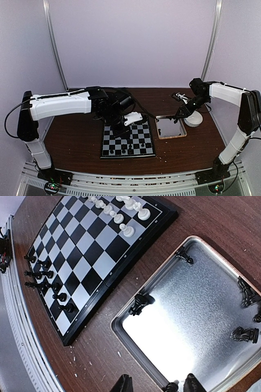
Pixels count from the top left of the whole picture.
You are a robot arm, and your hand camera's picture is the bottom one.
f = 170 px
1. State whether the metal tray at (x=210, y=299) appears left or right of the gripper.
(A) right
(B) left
A
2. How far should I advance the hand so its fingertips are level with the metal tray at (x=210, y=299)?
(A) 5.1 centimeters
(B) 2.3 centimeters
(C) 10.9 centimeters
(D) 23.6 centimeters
C
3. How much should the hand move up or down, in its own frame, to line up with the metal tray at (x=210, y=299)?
Up by 0.3 centimeters.
